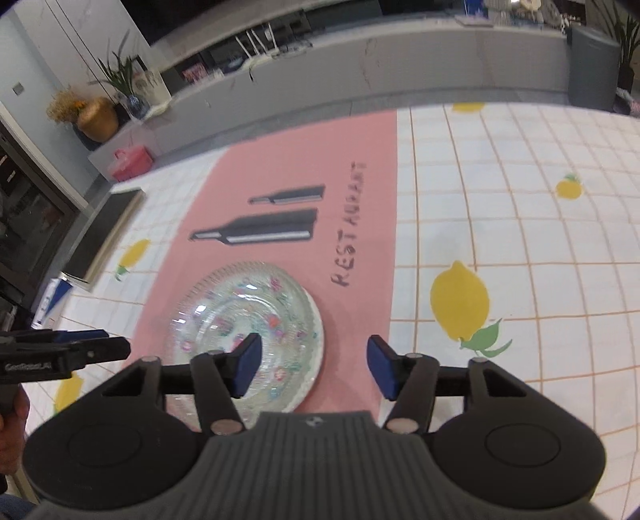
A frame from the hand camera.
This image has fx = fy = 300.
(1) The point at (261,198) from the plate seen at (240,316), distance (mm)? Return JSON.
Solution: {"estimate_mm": 169}
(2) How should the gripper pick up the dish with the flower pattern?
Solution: Gently by the rim, keeping it level
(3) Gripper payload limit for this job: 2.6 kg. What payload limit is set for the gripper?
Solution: 2.6 kg
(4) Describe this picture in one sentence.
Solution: A black gripper with blue-tipped fingers faces a table covered with a pink and white lemon-patterned cloth, with a floral glass plate on it and plants and a low counter in the background.
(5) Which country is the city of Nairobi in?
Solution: Kenya
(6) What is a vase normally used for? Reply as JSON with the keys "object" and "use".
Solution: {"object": "vase", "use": "holding flowers or plants"}
